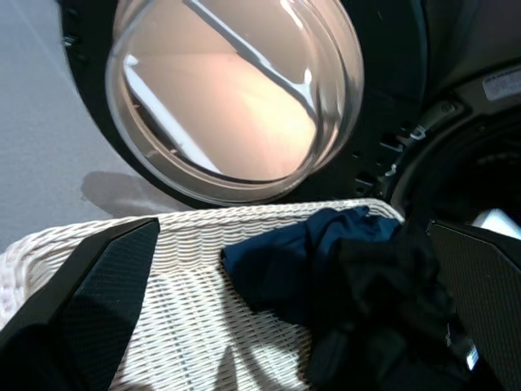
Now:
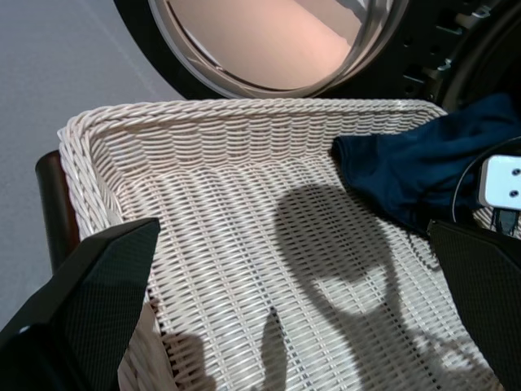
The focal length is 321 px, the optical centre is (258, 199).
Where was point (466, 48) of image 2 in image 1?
[408, 159]
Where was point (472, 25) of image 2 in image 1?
[411, 143]
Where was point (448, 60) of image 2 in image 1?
[393, 166]
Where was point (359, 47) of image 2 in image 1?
[316, 154]
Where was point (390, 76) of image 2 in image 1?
[342, 178]
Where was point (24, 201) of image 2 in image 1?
out of view
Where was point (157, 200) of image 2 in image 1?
hidden
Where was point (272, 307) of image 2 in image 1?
out of view
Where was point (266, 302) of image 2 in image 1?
out of view
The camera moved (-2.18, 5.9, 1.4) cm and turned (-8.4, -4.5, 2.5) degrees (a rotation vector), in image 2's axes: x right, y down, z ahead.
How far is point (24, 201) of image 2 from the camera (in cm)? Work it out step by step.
Same point in image 1: out of view, so can't triangulate
Depth: about 55.5 cm
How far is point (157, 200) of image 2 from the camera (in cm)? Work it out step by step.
Same point in image 1: hidden, so can't triangulate
Depth: about 26.5 cm
